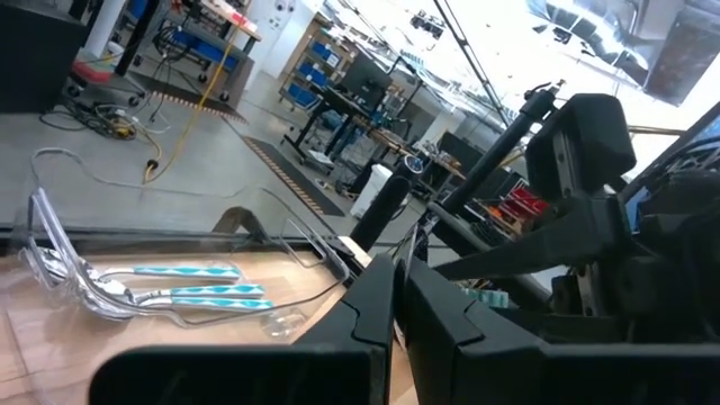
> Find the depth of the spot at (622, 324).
0.15 m
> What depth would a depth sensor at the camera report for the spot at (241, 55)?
4.60 m
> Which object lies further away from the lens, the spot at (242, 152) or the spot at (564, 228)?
The spot at (242, 152)
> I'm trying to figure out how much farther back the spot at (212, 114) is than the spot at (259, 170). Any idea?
0.56 m
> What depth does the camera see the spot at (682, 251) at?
0.15 m
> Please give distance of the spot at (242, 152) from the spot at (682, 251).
3.79 m
